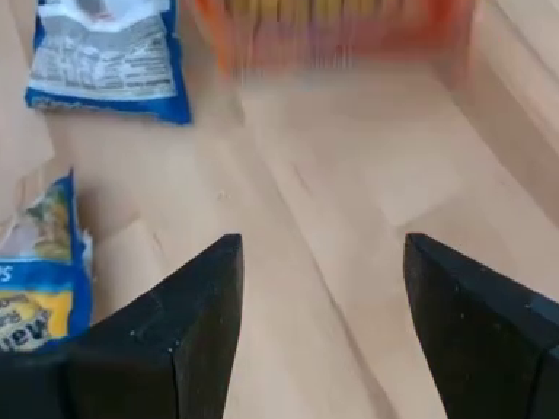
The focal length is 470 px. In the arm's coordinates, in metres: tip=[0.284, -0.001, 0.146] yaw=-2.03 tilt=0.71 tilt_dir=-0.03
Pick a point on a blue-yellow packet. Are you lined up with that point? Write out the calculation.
Blue-yellow packet: at (8, 284)
Spot straight below the gripper: (401, 280)
Error right in the image ≈ -0.222 m
Error up in the image ≈ -0.003 m
Image right, in the arm's axes = (cos(yaw), sin(yaw)) = (cos(-2.03), sin(-2.03)) = (-0.443, -0.896)
Image up, in the arm's axes = (-sin(yaw), cos(yaw)) = (0.896, -0.443)
Move = error right × image right + error up × image up = -0.222 × (-0.443, -0.896) + (-0.003) × (0.896, -0.443) = (0.096, 0.200) m
New position = tip + move = (0.284, -0.001) + (0.096, 0.200) = (0.380, 0.199) m
Length of the move = √(0.096² + 0.200²) = 0.222 m
Lined up (within 0.02 m)? 0.222 ≥ 0.02, so no
